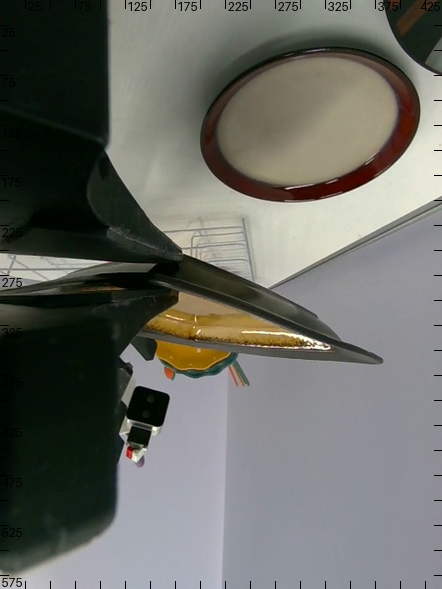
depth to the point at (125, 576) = 31 inches
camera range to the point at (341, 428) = 24 inches
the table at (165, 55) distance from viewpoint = 11 inches
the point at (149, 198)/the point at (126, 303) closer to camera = The point at (126, 303)
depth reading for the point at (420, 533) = 18 inches
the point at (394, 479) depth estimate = 20 inches
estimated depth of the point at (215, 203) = 20 inches
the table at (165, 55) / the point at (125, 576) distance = 39 inches
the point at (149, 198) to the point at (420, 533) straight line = 22 inches
